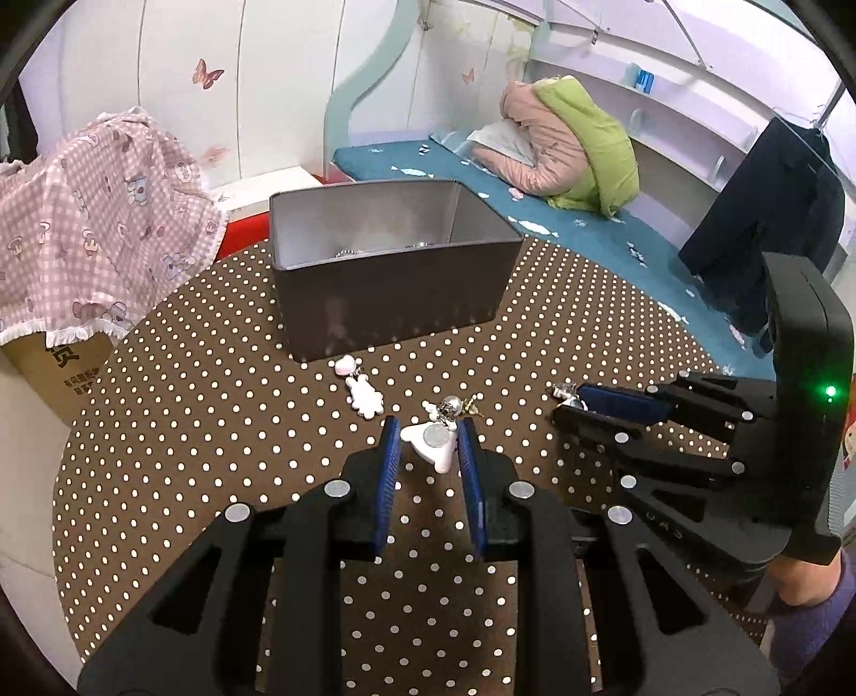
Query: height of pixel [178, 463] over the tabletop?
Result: It's 0 mm up.
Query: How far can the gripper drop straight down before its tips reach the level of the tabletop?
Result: The drop is 36 mm.
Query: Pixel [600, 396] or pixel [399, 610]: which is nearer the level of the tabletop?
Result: Pixel [399, 610] is lower.
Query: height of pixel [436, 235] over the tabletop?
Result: It's 18 mm up.
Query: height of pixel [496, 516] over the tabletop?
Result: Its height is 76 mm.
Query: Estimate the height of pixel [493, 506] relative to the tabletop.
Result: Its height is 75 mm.
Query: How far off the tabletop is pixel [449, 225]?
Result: Its height is 29 mm.
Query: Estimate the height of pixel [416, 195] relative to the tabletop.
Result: Its height is 56 mm.
